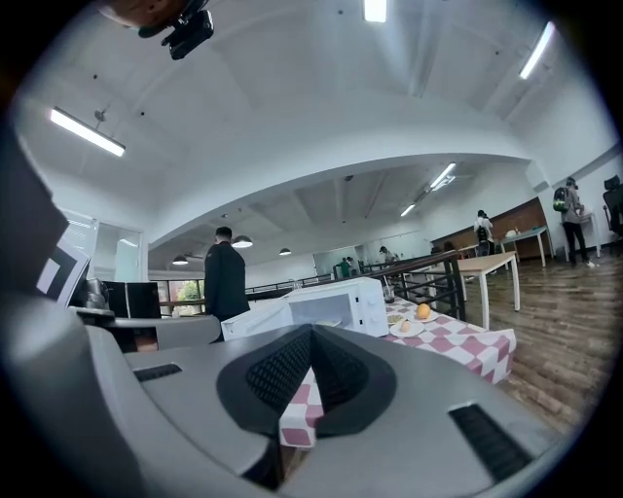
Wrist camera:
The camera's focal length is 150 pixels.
Estimate depth: the spot at pixel 295,253. Use metres. Answer: 4.78
Which is the far one, the spot at pixel 264,256 or the spot at pixel 273,138? Answer: spot at pixel 264,256
distance camera the spot at pixel 408,250
Use metres. Answer: 4.29
